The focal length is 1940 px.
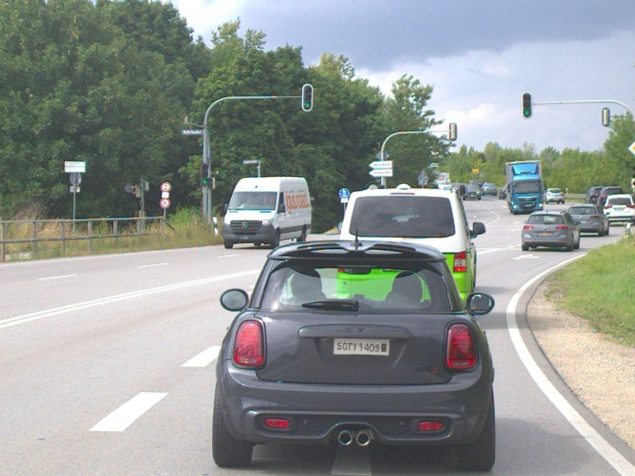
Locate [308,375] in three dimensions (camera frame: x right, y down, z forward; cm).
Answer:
(-5, 80, 1134)

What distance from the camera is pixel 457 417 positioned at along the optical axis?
11.2 meters

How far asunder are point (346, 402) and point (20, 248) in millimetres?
46966

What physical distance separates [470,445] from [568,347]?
1292 cm

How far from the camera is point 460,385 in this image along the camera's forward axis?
11223mm

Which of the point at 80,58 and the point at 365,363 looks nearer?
the point at 365,363

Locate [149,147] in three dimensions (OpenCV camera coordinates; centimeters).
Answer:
(-688, -368, 7943)

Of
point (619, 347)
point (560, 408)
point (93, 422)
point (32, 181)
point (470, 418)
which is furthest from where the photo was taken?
point (32, 181)

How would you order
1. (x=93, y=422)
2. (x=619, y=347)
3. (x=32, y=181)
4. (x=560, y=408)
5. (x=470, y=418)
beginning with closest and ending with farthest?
(x=470, y=418) < (x=93, y=422) < (x=560, y=408) < (x=619, y=347) < (x=32, y=181)

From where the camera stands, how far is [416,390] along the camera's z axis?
36.8ft

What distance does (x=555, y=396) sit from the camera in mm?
17214

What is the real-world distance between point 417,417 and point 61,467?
2325 millimetres

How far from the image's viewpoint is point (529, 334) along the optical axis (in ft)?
82.7

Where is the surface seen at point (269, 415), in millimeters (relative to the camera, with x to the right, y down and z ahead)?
(-279, 1017, 11185)

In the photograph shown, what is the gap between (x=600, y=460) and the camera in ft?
41.8

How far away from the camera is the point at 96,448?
12997mm

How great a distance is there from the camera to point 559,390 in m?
17.9

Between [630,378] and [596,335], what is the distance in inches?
243

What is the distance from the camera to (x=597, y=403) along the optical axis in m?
16.8

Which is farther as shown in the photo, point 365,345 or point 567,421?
point 567,421

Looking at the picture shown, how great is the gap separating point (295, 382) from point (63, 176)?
66.5 meters

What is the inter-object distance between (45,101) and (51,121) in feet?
3.02

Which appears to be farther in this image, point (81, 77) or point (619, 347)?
point (81, 77)
